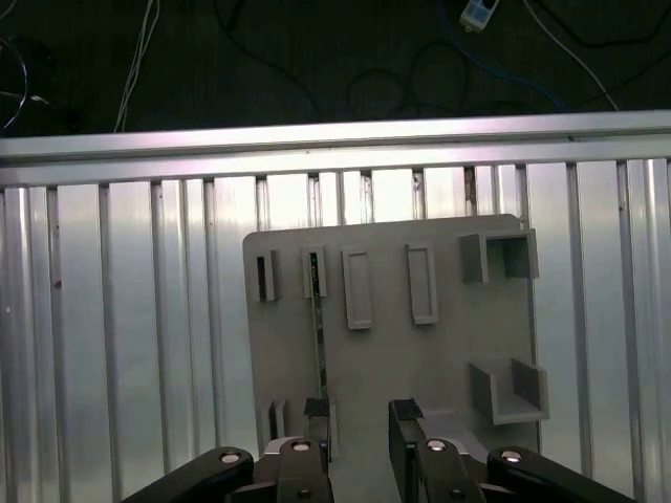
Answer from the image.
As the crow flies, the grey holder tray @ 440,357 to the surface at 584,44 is 128.0 centimeters.
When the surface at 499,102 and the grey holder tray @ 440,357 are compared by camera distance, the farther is the surface at 499,102.
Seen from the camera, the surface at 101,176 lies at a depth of 31.2 centimeters.
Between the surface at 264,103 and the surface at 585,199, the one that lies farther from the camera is the surface at 264,103.
